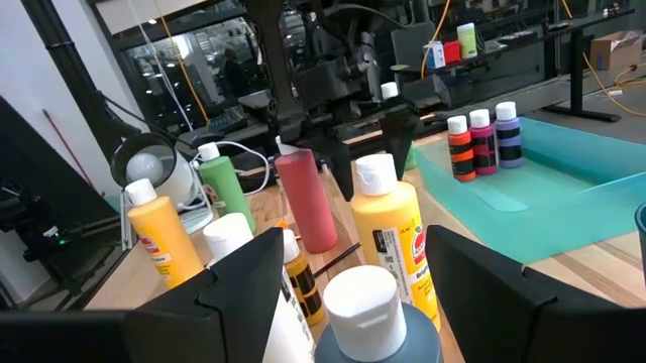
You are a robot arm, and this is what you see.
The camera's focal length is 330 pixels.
[request] Estimate the camera's range to pixel (420,275). No need to be exact.
[reply] 246 millimeters
[request] Estimate the camera's range to pixel (464,92). No need to be exact.
[reply] 3658 millimeters
[request] Estimate the camera's range to pixel (358,147). No need to be exact.
[reply] 796 millimeters
[request] Estimate the camera's range to pixel (38,300). No need to be exact.
[reply] 2688 millimeters
